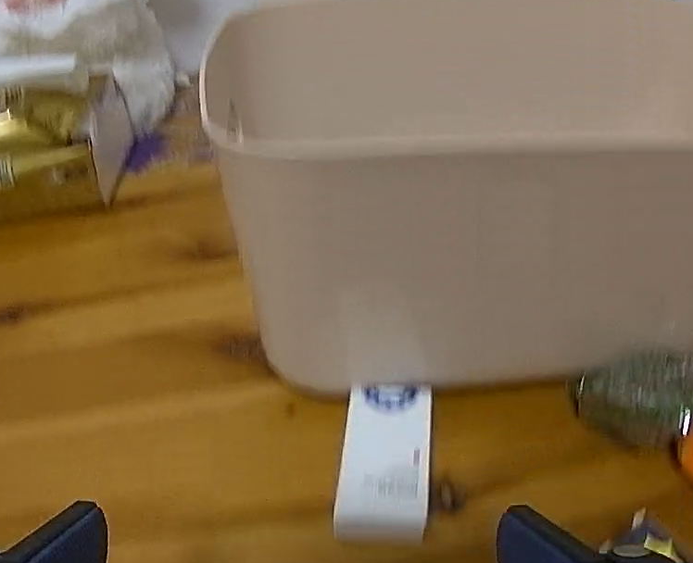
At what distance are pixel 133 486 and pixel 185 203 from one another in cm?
21.8

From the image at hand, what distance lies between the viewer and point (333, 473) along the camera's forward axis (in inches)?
10.13

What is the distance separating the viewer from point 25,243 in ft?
1.34

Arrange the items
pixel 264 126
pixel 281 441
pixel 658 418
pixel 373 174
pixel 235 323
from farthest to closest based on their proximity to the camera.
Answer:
pixel 264 126 → pixel 235 323 → pixel 281 441 → pixel 658 418 → pixel 373 174

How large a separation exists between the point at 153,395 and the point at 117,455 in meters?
0.04

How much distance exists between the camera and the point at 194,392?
0.972 ft

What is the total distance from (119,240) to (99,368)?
11.3cm

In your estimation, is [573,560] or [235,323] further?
[235,323]

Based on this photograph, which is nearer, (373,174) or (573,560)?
(573,560)

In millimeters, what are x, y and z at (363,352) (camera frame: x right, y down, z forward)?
(6, 27, 261)

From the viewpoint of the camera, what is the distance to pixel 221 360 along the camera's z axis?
31.2 cm

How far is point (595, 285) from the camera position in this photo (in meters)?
0.24

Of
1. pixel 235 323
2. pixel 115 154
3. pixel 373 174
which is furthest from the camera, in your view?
pixel 115 154

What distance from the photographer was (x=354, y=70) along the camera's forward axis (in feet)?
1.27

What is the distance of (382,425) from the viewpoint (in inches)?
10.07

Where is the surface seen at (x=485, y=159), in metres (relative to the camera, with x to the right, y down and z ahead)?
(0.042, -0.037, 0.204)

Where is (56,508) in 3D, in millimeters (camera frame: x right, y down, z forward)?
(-115, 89, 247)

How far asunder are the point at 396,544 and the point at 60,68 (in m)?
0.33

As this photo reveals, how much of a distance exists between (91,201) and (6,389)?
0.532ft

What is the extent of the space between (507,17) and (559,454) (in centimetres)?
25.4

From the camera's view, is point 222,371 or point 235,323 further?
point 235,323

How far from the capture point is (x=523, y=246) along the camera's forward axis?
227mm

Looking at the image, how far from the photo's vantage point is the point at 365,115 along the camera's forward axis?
40.3 cm
